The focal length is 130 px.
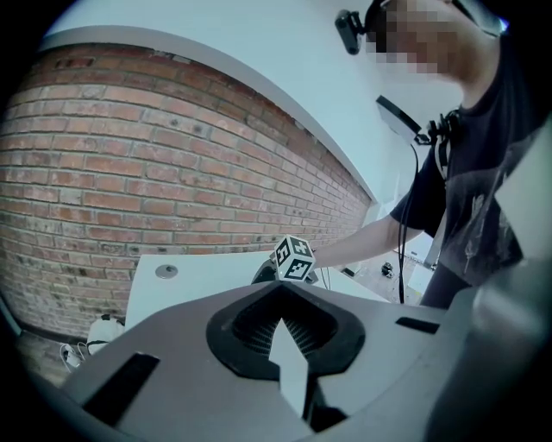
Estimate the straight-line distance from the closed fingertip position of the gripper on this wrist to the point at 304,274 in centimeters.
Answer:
18.5

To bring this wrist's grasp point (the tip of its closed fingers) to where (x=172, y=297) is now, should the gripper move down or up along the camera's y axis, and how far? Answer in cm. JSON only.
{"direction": "down", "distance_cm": 12.9}

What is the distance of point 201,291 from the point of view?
0.286 metres

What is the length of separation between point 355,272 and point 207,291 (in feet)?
8.390

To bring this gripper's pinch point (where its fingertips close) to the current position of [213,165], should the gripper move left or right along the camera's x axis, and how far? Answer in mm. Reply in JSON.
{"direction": "left", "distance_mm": 245}

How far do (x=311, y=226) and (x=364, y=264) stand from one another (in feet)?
9.013

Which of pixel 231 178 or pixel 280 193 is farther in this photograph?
pixel 280 193

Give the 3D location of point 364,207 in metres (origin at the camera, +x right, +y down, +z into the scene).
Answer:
(1.306, -0.190, 1.773)

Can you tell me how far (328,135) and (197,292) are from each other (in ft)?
2.716

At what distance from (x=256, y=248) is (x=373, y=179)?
1.446 metres

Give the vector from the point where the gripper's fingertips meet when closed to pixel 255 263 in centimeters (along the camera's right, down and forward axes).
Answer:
(-9.8, 12.1, 39.2)

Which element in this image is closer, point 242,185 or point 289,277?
point 289,277

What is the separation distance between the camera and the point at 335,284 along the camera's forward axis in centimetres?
49.4

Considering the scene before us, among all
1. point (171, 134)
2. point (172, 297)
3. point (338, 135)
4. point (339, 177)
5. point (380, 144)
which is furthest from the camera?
point (380, 144)

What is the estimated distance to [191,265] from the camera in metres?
0.360

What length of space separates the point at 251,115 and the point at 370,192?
5.066 ft

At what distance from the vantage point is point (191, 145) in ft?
1.171

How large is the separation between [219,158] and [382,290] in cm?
320.1

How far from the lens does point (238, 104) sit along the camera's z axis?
39.0 cm

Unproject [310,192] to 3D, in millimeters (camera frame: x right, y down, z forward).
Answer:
(213, -178, 832)

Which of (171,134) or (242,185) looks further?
(242,185)

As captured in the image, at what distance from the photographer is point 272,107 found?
47.5cm

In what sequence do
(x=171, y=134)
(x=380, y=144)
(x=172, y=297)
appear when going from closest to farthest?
(x=172, y=297), (x=171, y=134), (x=380, y=144)

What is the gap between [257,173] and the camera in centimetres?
55.0

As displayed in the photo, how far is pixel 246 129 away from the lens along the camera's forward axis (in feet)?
1.479

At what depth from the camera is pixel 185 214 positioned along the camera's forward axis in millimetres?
420

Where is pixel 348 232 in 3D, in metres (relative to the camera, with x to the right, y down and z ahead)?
(0.915, 0.165, 1.595)
